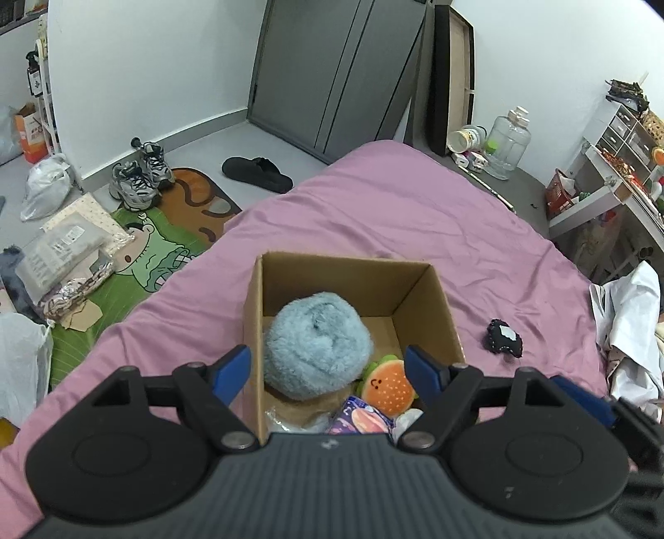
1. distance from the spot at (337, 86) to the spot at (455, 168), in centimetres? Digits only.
69.3
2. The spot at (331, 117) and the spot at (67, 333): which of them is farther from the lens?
spot at (331, 117)
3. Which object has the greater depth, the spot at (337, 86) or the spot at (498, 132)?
spot at (337, 86)
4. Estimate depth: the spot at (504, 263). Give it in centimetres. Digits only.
44.5
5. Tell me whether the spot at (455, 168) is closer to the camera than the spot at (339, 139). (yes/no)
yes
